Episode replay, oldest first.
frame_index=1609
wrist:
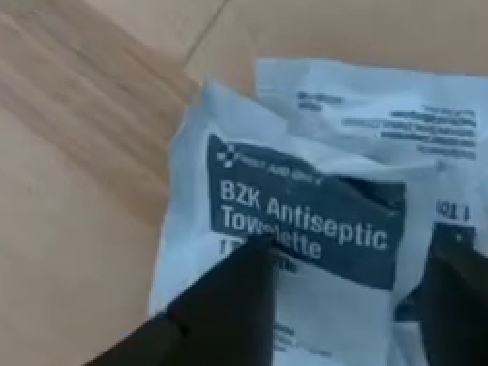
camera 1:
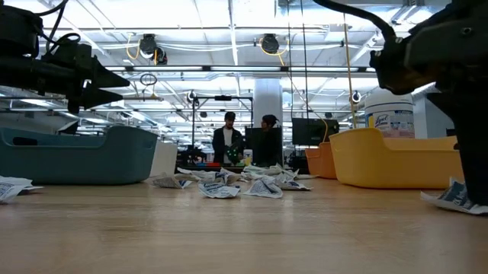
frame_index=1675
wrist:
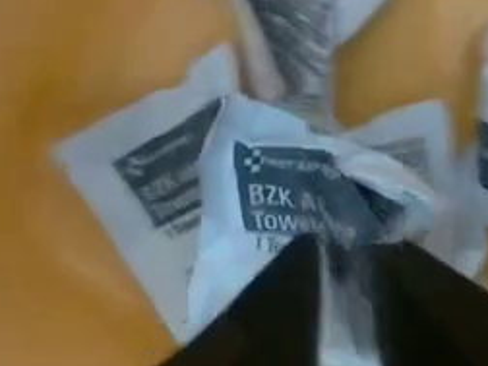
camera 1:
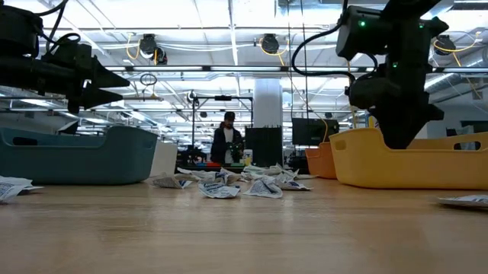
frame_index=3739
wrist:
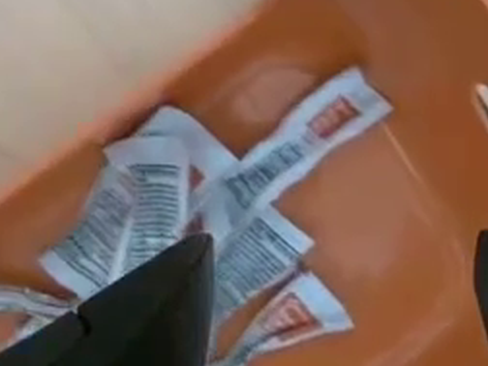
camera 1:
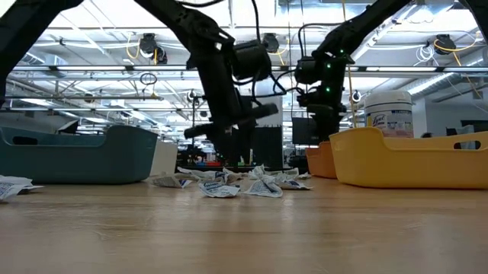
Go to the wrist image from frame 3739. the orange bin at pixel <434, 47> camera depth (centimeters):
14.2
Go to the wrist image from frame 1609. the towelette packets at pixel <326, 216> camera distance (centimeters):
10.2
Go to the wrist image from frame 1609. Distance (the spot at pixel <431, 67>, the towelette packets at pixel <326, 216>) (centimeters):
3.3
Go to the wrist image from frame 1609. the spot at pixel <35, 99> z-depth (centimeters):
11.6
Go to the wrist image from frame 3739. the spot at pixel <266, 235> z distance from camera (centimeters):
19.1
